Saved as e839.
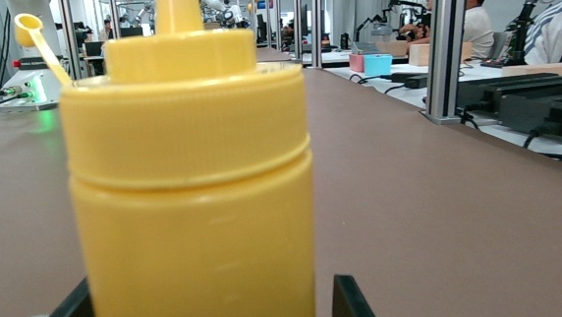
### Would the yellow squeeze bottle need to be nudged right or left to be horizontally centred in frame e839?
right

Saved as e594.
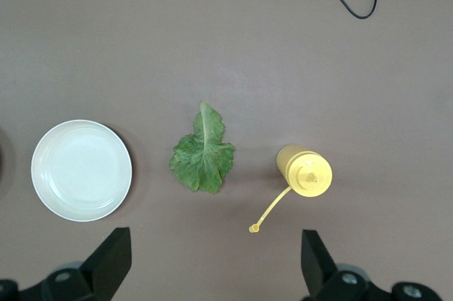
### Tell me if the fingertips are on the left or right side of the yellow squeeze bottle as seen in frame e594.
left

